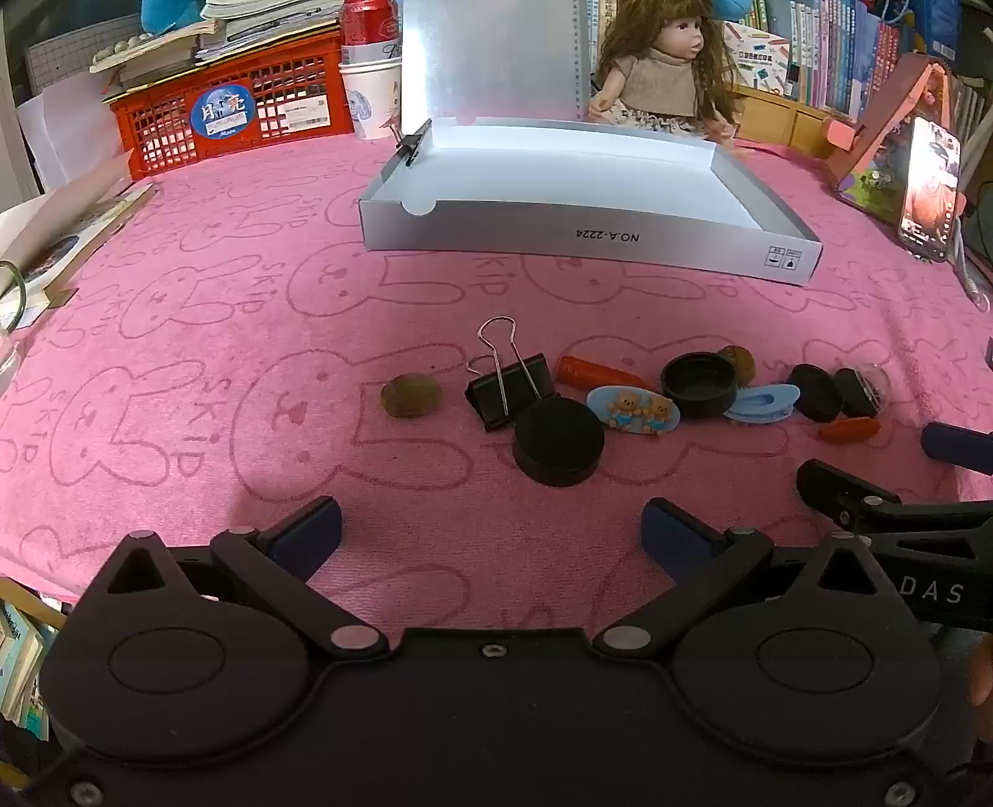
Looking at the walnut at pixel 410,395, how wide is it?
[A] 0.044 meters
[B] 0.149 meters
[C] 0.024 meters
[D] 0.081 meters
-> [C] 0.024 meters
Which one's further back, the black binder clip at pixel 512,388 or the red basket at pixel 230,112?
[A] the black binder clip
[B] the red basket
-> [B] the red basket
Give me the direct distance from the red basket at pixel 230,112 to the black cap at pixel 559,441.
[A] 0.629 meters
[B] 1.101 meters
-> [A] 0.629 meters
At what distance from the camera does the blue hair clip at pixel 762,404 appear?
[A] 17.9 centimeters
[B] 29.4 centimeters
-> [A] 17.9 centimeters
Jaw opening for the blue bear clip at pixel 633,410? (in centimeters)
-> 1.8 centimeters
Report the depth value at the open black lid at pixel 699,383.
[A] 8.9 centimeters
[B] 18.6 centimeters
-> [B] 18.6 centimeters
